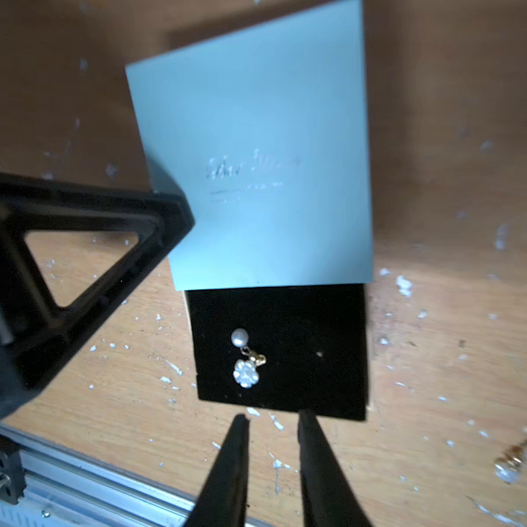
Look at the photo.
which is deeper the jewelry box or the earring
the earring
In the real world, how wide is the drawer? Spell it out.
six centimetres
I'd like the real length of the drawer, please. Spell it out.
eight centimetres
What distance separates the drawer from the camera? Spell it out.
thirteen centimetres
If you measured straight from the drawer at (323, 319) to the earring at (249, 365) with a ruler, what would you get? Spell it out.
four centimetres
